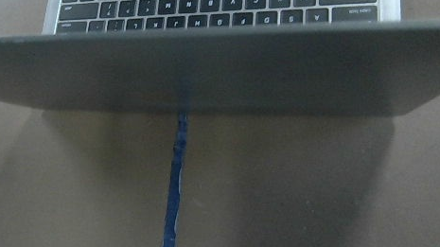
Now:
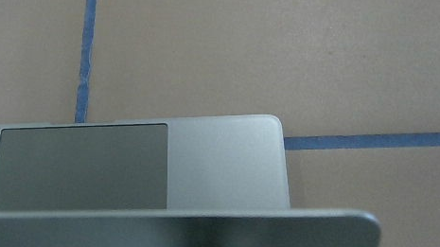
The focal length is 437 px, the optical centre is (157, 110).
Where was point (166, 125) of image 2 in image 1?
out of view
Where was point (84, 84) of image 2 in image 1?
out of view
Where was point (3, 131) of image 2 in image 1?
out of view
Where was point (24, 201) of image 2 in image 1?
out of view
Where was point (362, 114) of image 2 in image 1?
out of view
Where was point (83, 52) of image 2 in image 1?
out of view
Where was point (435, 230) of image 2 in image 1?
out of view
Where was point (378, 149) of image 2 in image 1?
out of view
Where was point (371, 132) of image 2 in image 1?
out of view
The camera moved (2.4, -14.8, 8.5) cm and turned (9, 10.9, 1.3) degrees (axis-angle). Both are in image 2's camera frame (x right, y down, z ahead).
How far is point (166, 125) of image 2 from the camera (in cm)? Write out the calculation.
Match in image 1: out of view, so can't triangulate
Depth ≈ 33.7 cm
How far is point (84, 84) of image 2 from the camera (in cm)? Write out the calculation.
Match in image 1: out of view, so can't triangulate
Depth ≈ 37.2 cm
